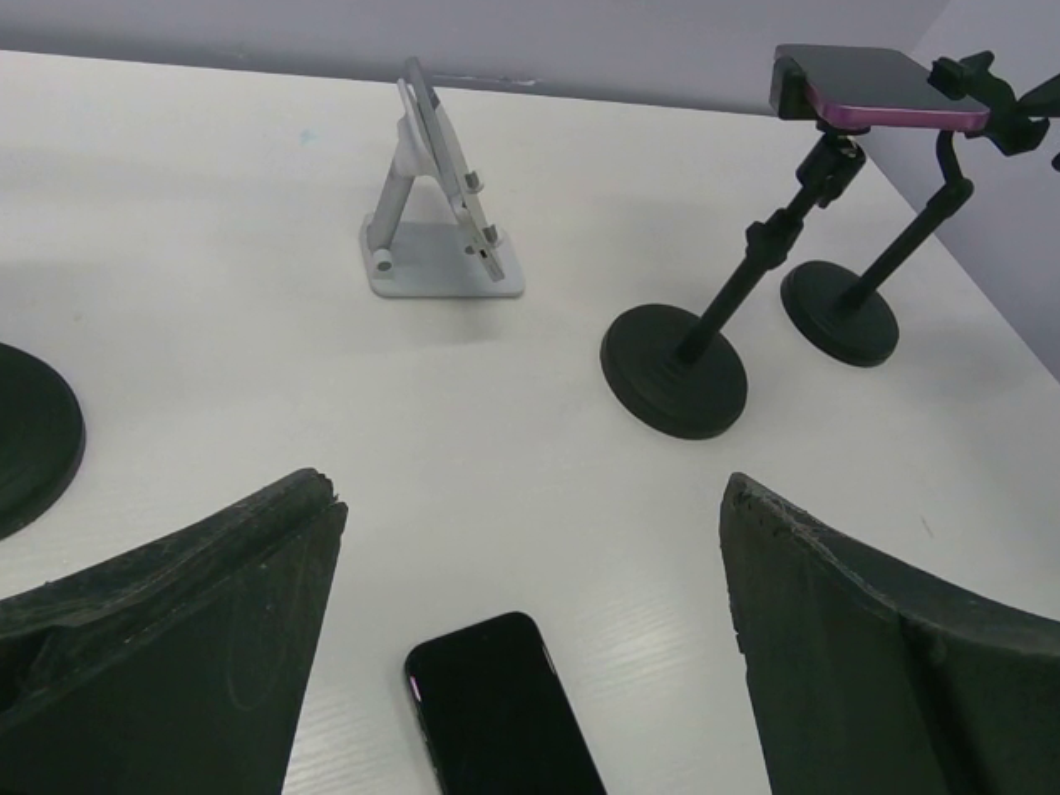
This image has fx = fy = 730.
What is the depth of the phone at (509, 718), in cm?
35.3
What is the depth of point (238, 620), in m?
0.102
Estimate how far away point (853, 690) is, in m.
0.080
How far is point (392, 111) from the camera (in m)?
0.594
